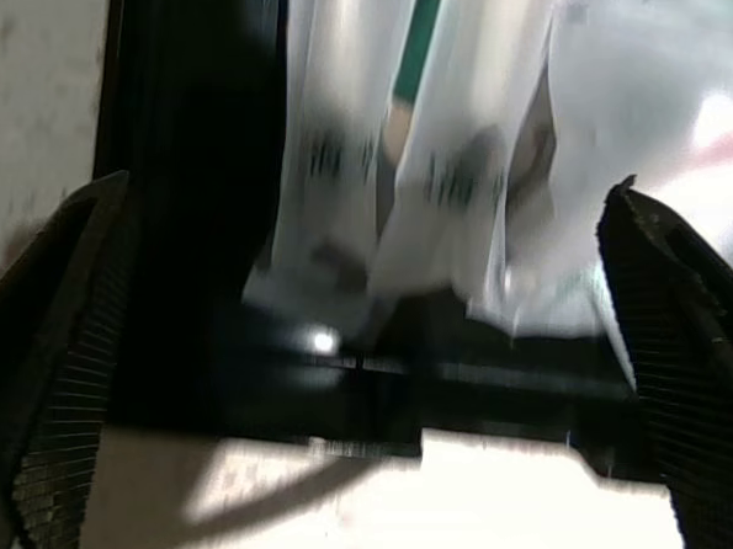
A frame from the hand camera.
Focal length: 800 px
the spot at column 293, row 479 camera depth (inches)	9.4
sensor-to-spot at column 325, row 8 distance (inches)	7.6
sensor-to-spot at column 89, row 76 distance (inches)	7.8
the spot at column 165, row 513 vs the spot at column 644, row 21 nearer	spot at column 644, row 21
